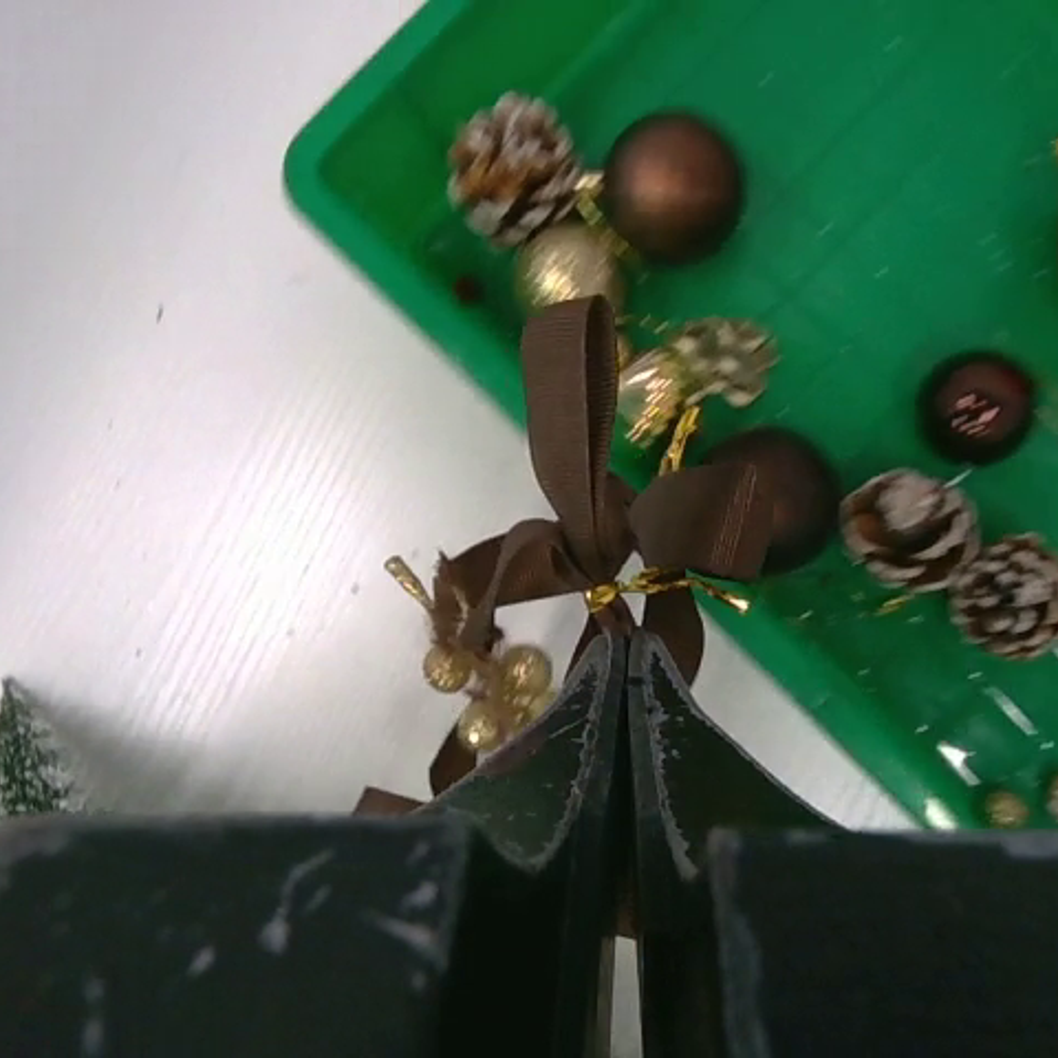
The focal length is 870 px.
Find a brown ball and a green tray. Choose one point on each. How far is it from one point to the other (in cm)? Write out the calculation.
Brown ball: at (673, 177), depth ≈ 26.5 cm
Green tray: at (893, 122), depth ≈ 30.2 cm
Difference across the image ≈ 8.6 cm
Depth difference = 30.2 − 26.5 = 3.7 cm
Total distance = √(difference across the image² + depth difference²) = √(8.6² + 3.7²) = 9.4 cm
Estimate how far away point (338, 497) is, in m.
0.311
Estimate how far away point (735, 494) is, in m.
0.142
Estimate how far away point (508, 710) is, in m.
0.217
